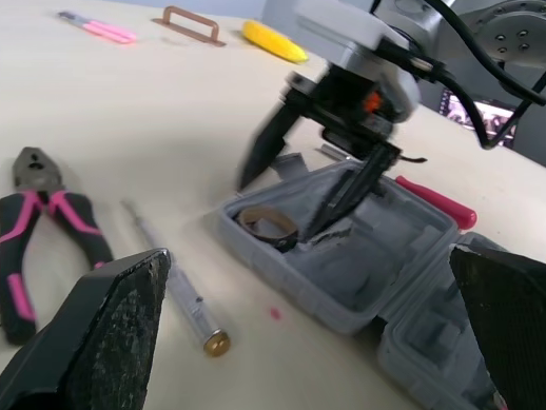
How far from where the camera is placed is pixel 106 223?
25.7cm

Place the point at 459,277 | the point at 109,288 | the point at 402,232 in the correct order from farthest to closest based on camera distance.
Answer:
the point at 402,232, the point at 459,277, the point at 109,288

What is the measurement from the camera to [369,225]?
1.108ft

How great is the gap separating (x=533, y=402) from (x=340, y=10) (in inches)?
6.63

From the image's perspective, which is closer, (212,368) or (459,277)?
(459,277)

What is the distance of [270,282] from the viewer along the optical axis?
256 millimetres

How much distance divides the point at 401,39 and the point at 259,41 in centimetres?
60.5

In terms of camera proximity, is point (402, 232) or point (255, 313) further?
point (402, 232)

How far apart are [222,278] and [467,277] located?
0.593 ft

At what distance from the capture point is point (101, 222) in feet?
0.834

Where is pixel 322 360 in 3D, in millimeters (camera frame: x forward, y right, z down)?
(223, 27, 86)

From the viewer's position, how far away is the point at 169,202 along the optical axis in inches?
11.69

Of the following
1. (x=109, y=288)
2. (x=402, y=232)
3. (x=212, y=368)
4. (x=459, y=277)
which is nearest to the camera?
(x=109, y=288)

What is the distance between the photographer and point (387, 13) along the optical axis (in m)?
0.252

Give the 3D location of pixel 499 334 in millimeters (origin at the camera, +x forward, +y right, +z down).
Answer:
(82, 46, 26)

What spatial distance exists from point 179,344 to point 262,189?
13.4 cm

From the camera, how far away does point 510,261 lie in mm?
81

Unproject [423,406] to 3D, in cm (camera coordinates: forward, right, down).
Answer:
(20.5, 7.6, 10.2)

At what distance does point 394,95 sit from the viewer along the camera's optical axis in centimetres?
23.6

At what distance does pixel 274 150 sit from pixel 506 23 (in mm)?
159

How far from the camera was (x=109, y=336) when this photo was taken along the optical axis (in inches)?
2.61

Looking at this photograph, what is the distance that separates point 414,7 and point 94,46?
1.358ft

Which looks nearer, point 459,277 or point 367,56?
point 459,277
